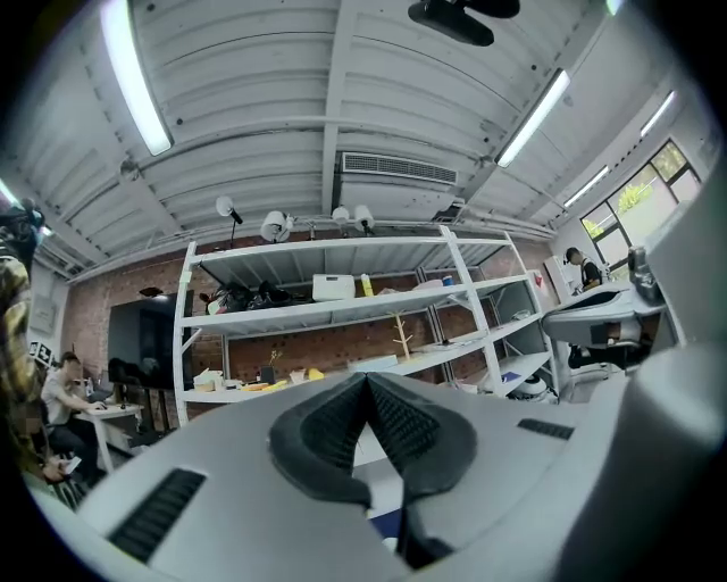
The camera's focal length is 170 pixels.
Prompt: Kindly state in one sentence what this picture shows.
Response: The picture shows a fisheye view of a workshop-like room with a robotic gripper in front of white shelves and several people around the space.

Prompt: Can you tell how far the brick wall at column 308, row 356 is from the camera? (in feet) Format: JSON
Response: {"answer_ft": 4.5}

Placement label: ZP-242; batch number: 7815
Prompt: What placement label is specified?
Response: The specified placement label is ZP-242.

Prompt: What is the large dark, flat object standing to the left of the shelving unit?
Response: It appears to be a large black display screen on a stand.

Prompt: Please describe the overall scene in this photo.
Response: The photo shows an indoor workspace seen through a wide-angle lens, with a dark gripper in the foreground and a white shelving unit holding assorted items behind it. People are visible on both the left and right sides of the room. Bright strip lights hang from a pale, ribbed ceiling, and there is a window on the right.

Prompt: Say the depth of the spot at column 275, row 293. (in feet) Format: JSON
Response: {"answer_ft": 2.8}

